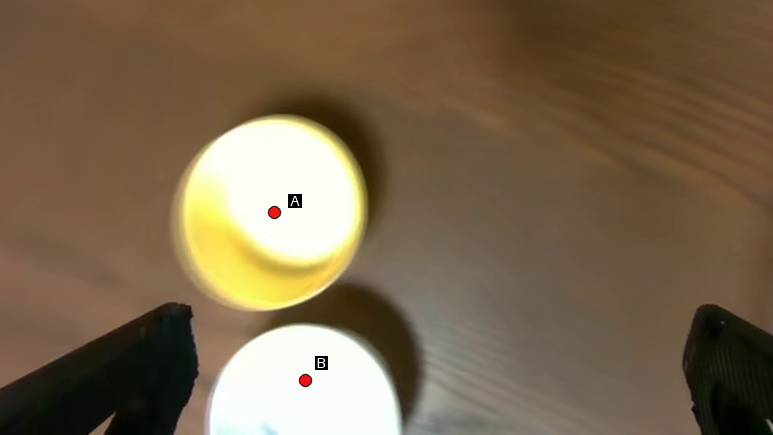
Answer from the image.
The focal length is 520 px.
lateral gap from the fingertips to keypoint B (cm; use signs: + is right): -8.7
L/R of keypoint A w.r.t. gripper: left
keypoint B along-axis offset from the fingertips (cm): 17.6
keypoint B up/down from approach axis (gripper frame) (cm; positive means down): 22.5
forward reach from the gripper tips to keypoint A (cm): 24.5
